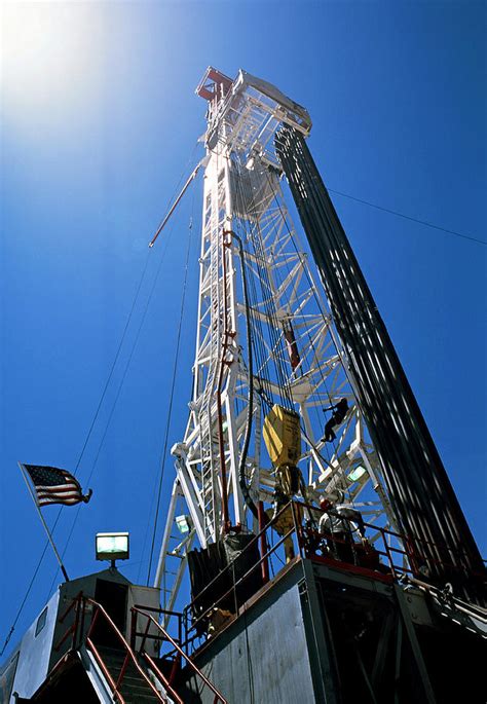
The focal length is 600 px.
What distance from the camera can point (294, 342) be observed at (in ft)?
74.4

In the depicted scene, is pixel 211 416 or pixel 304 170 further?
pixel 304 170

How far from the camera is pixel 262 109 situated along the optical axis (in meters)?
27.6

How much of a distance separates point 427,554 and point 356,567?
9.65 feet

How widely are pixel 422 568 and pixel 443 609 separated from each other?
48.2 inches

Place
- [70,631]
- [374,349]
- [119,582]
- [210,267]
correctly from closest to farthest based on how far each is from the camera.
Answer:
[70,631], [119,582], [374,349], [210,267]

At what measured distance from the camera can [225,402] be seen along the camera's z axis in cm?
1738

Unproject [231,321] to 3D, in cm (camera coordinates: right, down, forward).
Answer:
(-38, -100, 1958)

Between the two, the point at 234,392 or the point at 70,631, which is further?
the point at 234,392

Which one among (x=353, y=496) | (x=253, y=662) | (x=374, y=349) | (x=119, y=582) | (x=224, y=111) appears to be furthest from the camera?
(x=224, y=111)

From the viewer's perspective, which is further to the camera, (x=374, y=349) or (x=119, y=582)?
(x=374, y=349)

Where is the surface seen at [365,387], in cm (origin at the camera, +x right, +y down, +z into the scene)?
(313, 92, 1552)

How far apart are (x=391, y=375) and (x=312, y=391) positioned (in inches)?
237

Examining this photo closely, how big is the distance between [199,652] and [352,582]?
134 inches

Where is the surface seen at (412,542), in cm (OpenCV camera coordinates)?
(319, 359, 1141)

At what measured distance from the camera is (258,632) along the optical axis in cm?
923

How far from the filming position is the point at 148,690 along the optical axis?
32.2 ft

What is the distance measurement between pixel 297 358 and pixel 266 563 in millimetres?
11947

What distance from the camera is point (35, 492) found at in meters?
14.6

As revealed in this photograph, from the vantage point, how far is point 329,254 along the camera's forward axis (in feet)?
63.9

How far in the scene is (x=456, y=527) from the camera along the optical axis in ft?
39.2

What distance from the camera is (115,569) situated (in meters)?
13.8

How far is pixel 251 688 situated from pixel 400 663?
2225 mm
